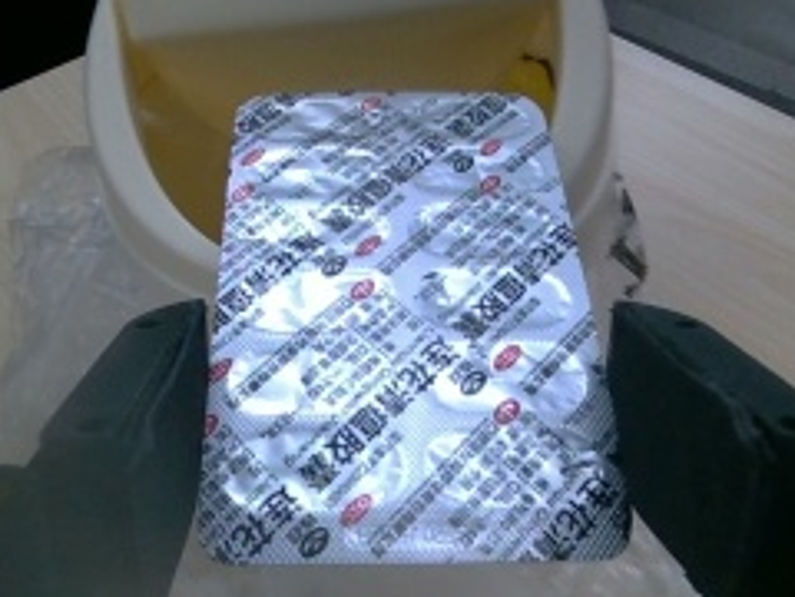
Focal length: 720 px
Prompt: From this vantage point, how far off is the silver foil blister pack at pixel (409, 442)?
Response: around 8.5 cm

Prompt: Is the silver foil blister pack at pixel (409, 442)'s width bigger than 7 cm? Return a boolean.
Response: false

